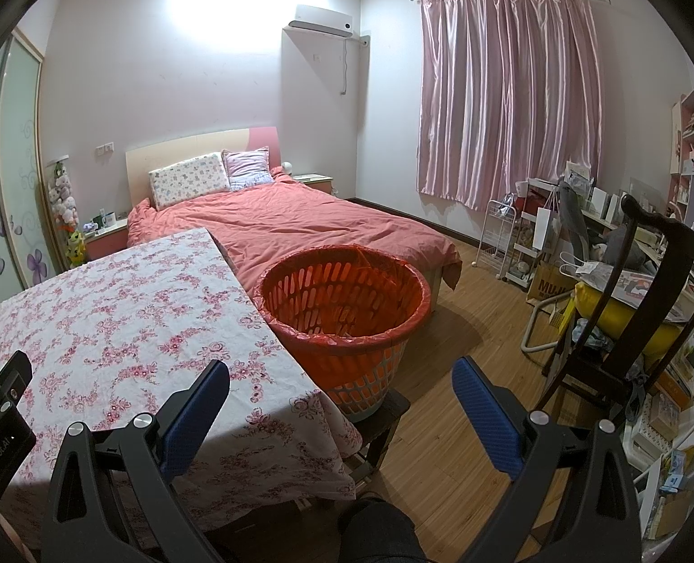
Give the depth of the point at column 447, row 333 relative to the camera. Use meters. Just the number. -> 1.38
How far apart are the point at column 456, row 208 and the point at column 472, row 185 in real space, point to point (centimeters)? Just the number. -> 35
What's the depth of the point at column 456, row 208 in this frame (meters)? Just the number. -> 2.46
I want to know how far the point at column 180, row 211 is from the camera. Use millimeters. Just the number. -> 1639
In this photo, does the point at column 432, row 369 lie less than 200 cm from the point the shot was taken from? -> Yes
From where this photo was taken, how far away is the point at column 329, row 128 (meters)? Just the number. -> 2.79
